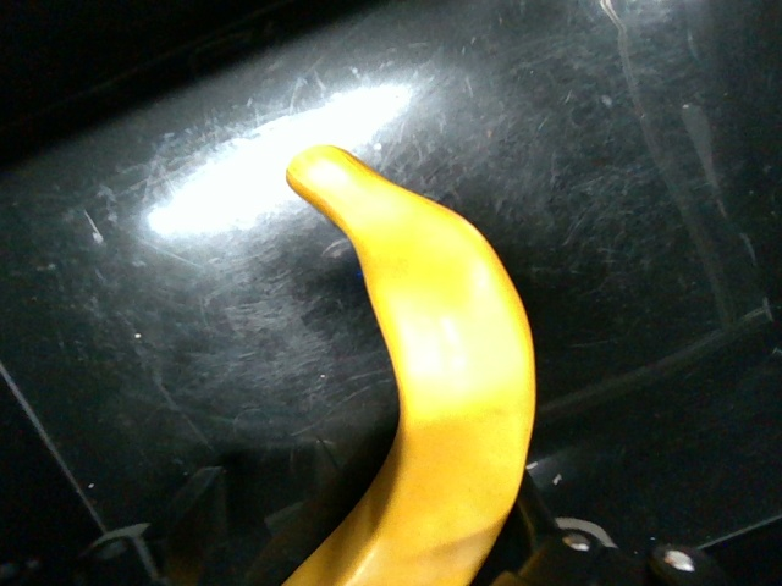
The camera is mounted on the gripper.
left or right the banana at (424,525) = right
